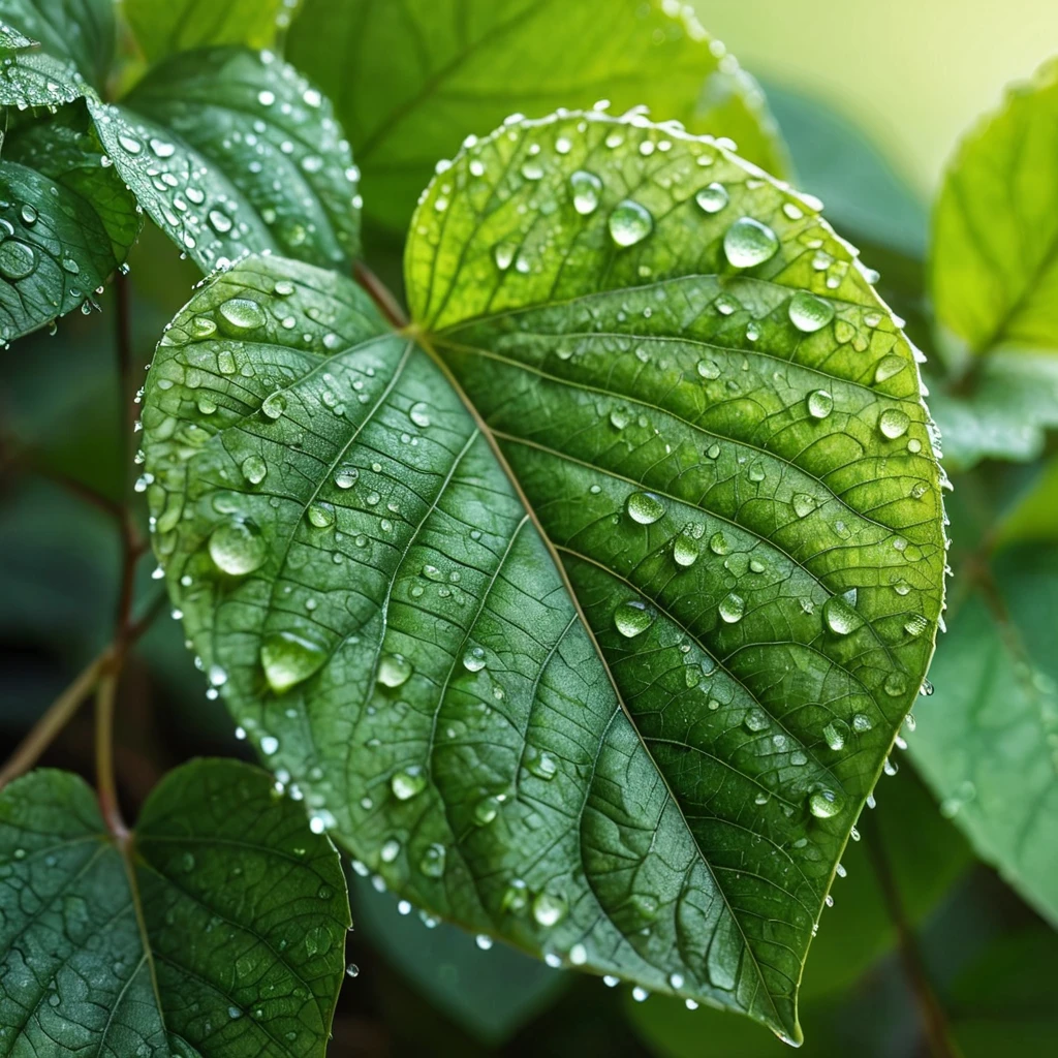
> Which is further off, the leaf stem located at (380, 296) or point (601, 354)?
leaf stem located at (380, 296)
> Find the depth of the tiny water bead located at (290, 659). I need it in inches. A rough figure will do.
4
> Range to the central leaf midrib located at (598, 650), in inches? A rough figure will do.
5
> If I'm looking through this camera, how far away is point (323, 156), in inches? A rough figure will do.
6
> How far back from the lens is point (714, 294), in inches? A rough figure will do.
5
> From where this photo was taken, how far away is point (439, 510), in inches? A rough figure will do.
5
